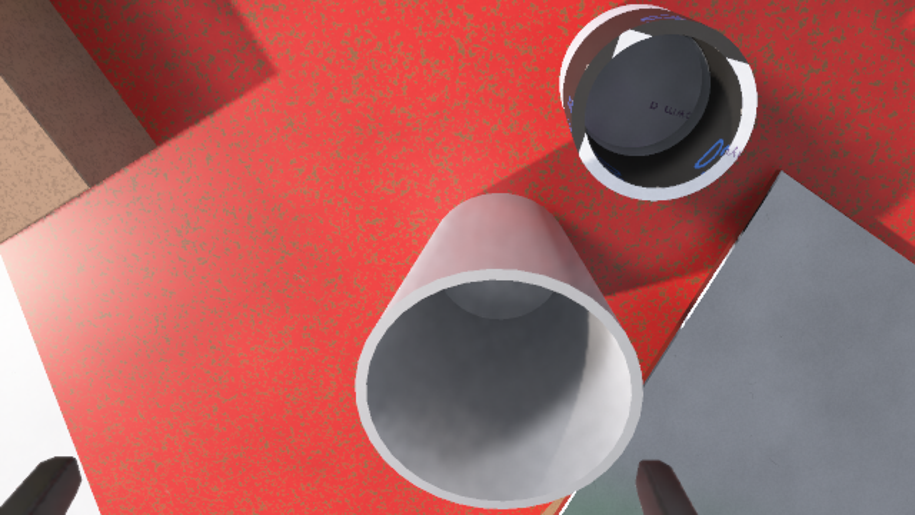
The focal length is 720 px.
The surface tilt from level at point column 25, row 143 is 0 degrees.
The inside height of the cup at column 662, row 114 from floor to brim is 4.2 centimetres.
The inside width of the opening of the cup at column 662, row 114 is 4.2 centimetres.
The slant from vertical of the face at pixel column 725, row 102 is 0 degrees.
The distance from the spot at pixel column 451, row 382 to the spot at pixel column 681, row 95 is 12.2 centimetres.
